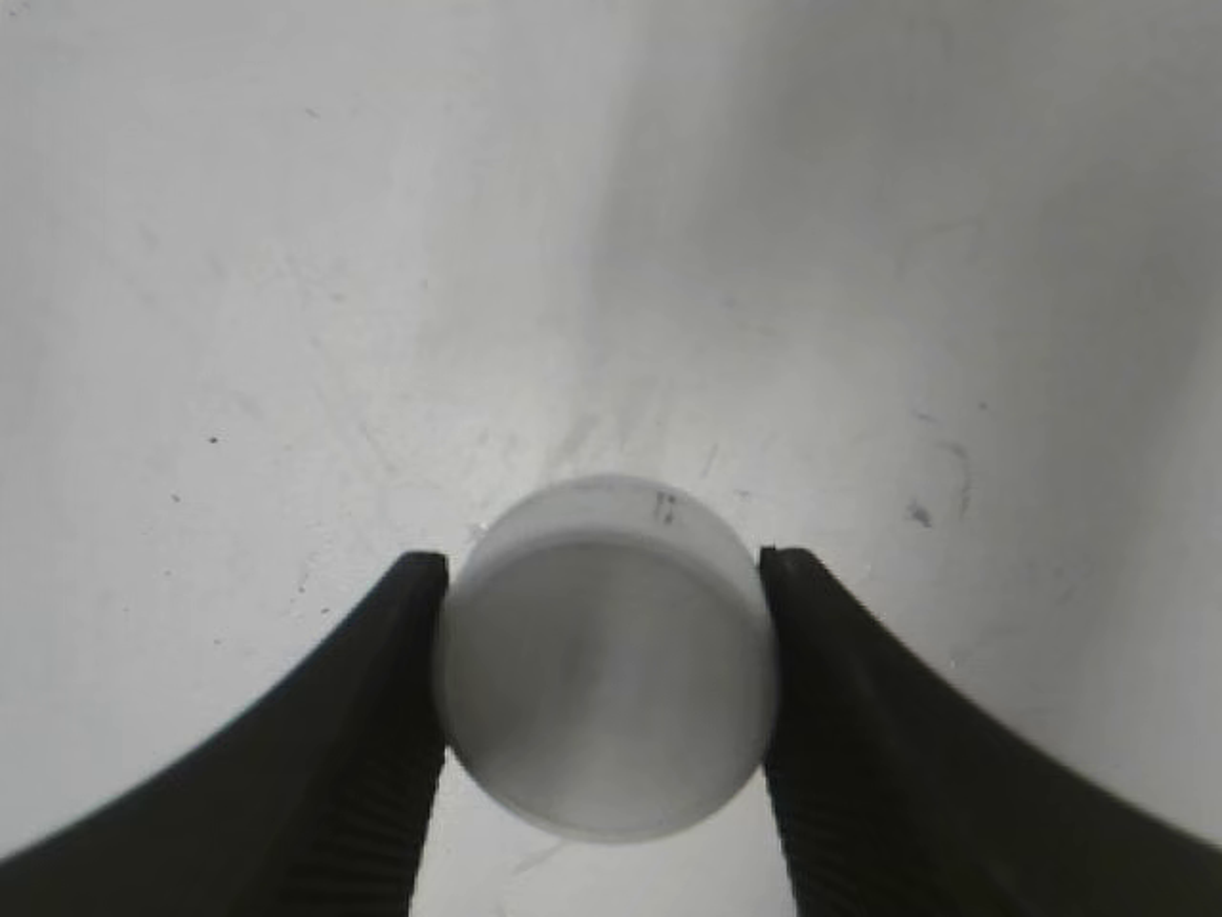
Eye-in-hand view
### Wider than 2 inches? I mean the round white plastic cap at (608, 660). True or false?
false

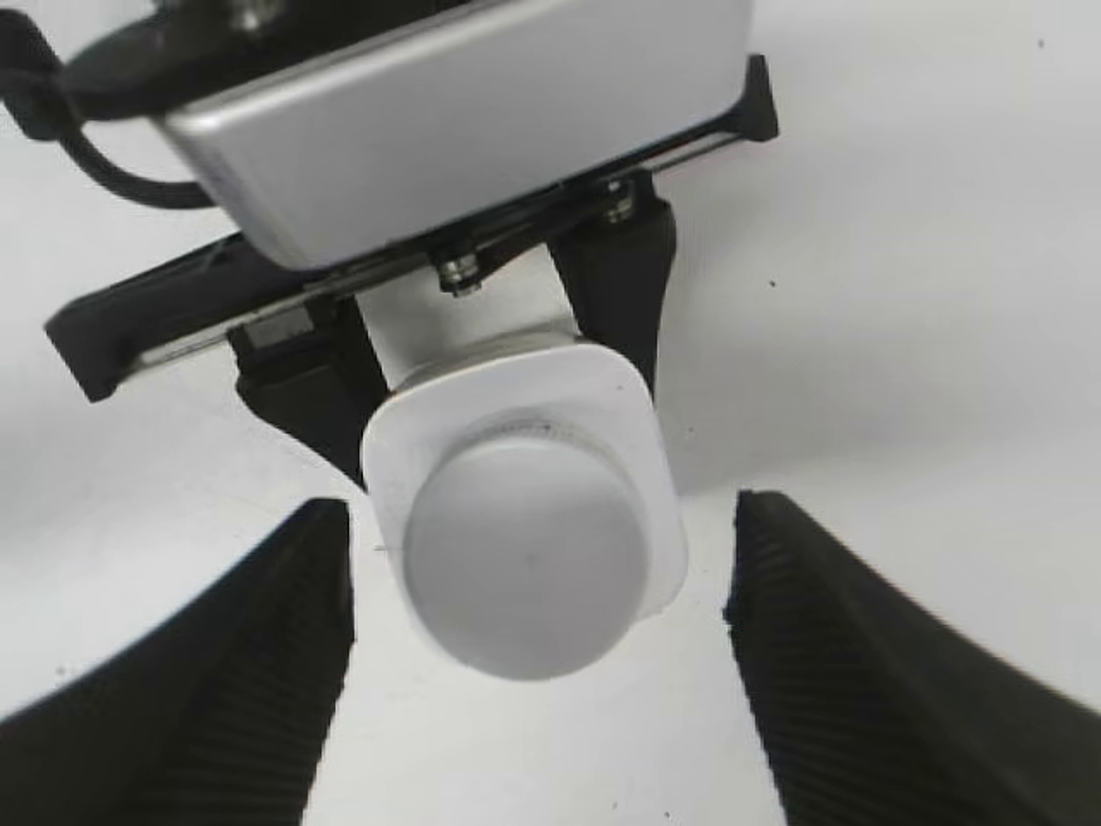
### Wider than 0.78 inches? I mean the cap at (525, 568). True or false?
true

